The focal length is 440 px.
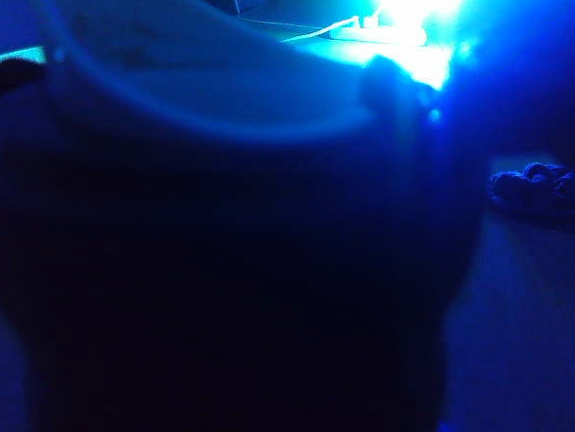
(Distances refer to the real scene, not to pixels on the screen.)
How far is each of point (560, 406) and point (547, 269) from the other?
0.446ft

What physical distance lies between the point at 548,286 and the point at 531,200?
12.3cm

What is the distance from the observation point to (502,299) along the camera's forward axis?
32.3cm

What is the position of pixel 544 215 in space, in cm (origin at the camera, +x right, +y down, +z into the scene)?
(24.4, 0.0, 41.9)

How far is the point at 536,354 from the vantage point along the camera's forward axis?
0.912ft

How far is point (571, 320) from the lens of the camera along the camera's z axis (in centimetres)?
30.3

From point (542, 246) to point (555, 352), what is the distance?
0.127 m

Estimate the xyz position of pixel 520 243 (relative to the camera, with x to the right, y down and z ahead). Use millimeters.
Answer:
(203, 24, 385)

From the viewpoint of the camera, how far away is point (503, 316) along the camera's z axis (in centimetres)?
30.8

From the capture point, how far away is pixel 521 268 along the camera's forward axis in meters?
0.354

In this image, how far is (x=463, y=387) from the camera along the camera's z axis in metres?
0.258

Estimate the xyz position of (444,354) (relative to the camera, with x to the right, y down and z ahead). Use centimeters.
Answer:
(9.9, 8.7, 28.0)

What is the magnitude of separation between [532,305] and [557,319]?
0.018 meters

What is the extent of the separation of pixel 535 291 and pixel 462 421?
0.139 metres

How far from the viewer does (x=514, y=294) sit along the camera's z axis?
1.073 ft

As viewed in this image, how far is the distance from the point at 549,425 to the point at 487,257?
0.157m

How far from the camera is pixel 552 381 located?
0.259 metres

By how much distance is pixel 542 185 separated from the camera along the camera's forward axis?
1.408 feet
